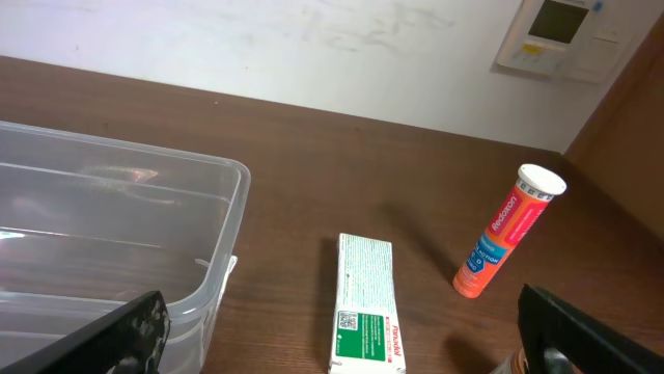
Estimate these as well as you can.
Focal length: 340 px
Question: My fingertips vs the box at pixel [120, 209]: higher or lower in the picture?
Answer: Lower.

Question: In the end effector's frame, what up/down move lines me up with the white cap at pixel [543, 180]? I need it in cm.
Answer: Down: 2.9 cm.

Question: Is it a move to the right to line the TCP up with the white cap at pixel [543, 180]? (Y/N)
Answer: Y.

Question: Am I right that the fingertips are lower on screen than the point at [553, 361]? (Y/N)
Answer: N.

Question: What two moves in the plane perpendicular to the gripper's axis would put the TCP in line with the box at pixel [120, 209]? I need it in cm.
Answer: Left: 17.2 cm / down: 6.0 cm.

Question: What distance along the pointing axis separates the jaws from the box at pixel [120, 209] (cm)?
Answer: 16.9 cm.

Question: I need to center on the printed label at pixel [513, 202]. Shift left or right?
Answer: Right.

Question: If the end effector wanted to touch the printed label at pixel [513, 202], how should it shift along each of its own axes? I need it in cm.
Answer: Right: 14.4 cm / down: 5.0 cm / forward: 16.4 cm.

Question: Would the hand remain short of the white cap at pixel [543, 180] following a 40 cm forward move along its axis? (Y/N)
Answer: N.

